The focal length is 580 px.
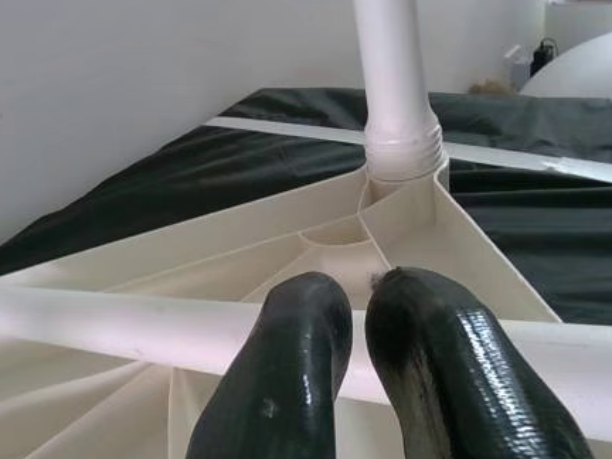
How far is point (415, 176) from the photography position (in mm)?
380

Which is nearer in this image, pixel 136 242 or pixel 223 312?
pixel 223 312

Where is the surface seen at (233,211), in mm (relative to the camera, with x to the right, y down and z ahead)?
(-49, -12, 392)

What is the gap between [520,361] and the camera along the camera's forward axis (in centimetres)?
6.7

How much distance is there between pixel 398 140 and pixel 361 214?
2.16 inches

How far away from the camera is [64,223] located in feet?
1.68

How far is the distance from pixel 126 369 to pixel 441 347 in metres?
0.24

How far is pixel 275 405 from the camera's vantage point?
0.206 ft

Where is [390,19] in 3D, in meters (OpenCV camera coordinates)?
(0.049, -0.121, 0.337)

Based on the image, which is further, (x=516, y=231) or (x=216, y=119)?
(x=216, y=119)

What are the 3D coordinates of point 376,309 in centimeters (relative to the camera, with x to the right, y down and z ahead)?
(1.2, 1.4, 9.6)

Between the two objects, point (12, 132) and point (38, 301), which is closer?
point (38, 301)

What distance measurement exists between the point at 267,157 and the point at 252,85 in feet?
0.79

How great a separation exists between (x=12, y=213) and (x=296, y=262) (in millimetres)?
322

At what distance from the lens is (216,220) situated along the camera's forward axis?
388mm

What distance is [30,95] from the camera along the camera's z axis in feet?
1.74

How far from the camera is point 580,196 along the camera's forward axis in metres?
0.40

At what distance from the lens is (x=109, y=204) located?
20.78 inches

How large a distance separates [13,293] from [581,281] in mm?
319

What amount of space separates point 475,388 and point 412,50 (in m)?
0.32

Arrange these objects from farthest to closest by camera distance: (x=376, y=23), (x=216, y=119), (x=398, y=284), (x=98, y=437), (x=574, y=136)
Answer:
(x=216, y=119) > (x=574, y=136) > (x=376, y=23) > (x=98, y=437) > (x=398, y=284)

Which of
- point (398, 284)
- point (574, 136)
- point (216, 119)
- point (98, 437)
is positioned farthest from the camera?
point (216, 119)

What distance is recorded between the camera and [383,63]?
348mm
